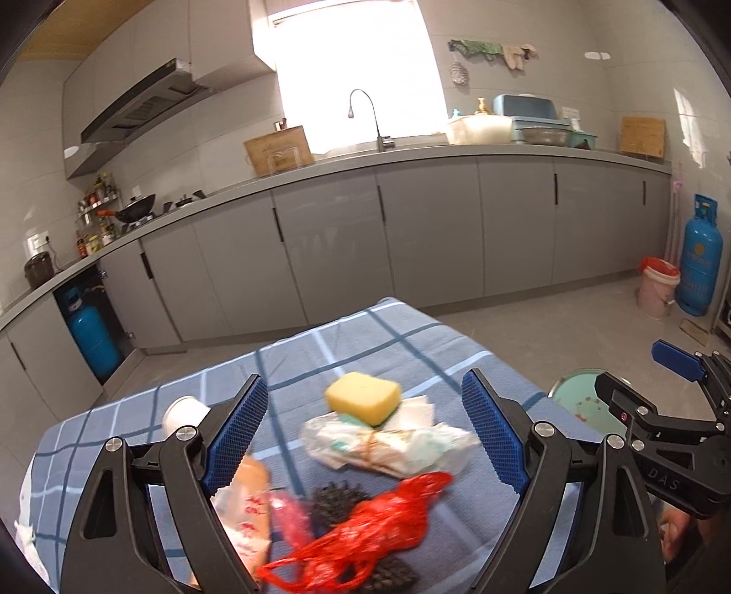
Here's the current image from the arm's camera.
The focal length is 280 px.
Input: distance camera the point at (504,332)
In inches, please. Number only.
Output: 44.3
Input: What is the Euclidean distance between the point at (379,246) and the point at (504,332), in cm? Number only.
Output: 66.5
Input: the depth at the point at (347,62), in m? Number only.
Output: 1.217
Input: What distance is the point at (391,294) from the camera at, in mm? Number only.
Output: 1263
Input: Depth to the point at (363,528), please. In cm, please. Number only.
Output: 14.4
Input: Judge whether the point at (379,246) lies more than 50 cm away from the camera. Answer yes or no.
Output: Yes.
